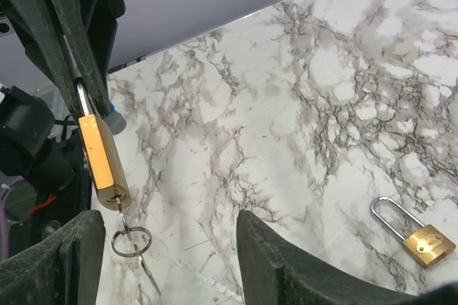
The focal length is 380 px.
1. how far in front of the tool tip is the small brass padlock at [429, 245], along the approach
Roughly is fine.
7 centimeters
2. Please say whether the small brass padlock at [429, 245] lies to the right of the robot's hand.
Yes
